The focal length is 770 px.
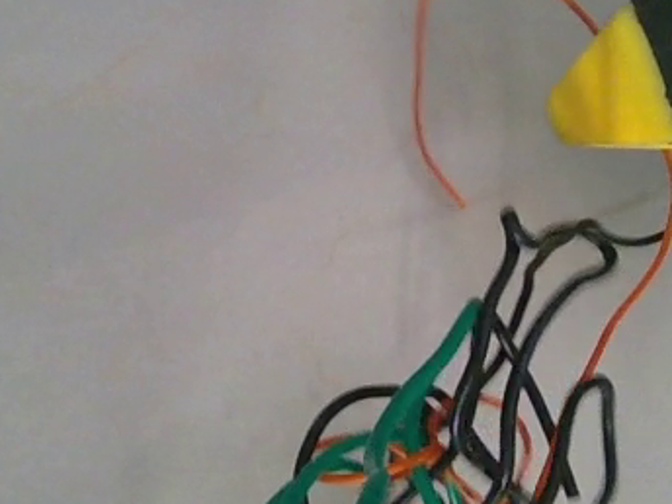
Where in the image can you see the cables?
[485, 409]

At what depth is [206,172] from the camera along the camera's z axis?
23.7 centimetres

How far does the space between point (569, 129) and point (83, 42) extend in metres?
0.149

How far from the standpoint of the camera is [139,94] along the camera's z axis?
0.240 meters

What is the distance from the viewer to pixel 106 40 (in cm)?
24.2

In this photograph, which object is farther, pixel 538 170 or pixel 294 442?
pixel 538 170

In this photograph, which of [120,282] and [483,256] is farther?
[483,256]

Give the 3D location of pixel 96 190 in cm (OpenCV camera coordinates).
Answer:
(-7.1, -1.8, 23.0)

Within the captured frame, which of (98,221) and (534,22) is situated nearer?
(98,221)

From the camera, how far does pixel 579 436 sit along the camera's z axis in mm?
238

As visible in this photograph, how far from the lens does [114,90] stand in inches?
9.39

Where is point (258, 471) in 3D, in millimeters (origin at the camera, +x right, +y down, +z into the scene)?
(-22, 63, 217)

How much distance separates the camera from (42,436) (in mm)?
209

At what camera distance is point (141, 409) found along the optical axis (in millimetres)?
216

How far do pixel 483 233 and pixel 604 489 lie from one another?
8.9 centimetres

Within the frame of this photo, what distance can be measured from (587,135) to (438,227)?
0.204ft

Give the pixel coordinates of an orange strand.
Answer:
(653, 268)

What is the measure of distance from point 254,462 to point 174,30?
13.7 cm

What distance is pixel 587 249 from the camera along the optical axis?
256mm
